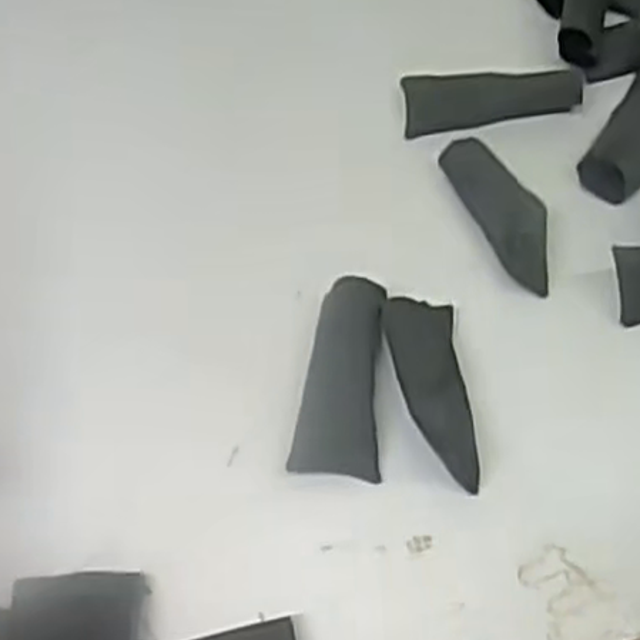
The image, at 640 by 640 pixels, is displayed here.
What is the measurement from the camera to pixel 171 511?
18.24 inches

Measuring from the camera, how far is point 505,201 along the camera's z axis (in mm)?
541

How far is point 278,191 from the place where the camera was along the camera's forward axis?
70.9 centimetres

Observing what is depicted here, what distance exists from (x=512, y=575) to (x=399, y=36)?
0.48 meters

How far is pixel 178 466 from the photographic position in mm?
480

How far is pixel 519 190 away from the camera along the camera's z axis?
1.781 feet

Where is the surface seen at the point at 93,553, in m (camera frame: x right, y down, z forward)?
(-0.102, 0.107, 0.452)

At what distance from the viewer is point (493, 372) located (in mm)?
497

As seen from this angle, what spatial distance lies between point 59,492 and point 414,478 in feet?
0.55

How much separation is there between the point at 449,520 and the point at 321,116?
418mm

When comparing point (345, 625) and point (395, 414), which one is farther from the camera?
point (395, 414)

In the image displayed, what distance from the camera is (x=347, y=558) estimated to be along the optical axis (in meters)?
0.44

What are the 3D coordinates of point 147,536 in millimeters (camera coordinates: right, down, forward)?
(-79, 100, 456)

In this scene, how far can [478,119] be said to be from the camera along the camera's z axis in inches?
23.56

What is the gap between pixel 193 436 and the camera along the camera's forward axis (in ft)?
1.62

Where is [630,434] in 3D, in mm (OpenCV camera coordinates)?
(153, 56, 472)

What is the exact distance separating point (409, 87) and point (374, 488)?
0.27 m

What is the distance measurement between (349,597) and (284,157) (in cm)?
39.7

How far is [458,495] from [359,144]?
34.9cm

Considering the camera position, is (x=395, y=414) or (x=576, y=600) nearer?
(x=576, y=600)
